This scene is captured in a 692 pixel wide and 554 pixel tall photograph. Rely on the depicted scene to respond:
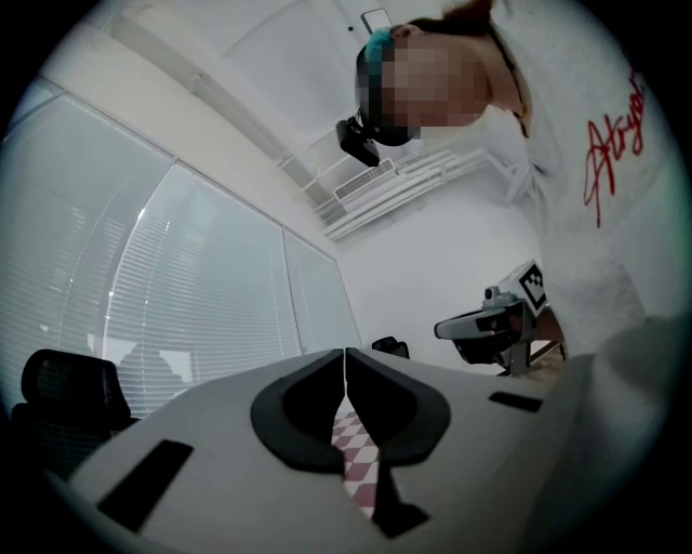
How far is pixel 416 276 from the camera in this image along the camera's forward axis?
2.152 m

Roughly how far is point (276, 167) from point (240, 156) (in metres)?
0.709

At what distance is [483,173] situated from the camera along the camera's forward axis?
6.918 ft

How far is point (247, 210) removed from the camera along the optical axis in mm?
1195

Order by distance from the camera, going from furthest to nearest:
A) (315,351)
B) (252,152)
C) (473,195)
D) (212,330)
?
(473,195) → (252,152) → (315,351) → (212,330)

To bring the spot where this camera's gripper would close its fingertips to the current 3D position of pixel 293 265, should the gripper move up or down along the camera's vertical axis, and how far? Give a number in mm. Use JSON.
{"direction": "up", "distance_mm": 136}

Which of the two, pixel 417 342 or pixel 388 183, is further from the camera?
pixel 388 183

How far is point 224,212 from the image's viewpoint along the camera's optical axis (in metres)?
0.966

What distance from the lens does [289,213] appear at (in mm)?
1797

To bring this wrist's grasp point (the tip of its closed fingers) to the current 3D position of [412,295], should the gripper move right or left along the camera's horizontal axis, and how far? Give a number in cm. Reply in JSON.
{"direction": "right", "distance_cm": 87.5}

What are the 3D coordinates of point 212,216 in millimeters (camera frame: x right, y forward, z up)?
(-889, 864, 381)

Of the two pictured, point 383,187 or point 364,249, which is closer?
point 383,187

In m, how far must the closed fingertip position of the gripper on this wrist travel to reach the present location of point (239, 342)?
0.917

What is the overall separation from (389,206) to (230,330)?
8.089 ft

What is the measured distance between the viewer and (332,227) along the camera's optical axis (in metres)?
2.545

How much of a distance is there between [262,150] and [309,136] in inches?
26.43

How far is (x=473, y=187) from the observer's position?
213.9 centimetres

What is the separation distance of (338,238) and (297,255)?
1.388 metres

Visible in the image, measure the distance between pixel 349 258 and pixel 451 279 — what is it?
5.128 ft

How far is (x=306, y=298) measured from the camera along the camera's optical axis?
4.783 feet

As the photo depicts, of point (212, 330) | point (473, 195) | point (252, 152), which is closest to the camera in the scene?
point (212, 330)

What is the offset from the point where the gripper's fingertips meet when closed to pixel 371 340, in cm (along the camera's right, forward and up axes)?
(32.5, 201.3, -85.0)

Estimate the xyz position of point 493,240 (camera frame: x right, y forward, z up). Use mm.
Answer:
(2066, 1818, 476)

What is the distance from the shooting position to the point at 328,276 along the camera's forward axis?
2.042 meters

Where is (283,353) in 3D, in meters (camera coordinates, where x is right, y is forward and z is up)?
(-0.416, 0.972, -0.520)

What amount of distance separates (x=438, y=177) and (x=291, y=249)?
2.304 metres

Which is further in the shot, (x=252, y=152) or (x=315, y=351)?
(x=252, y=152)
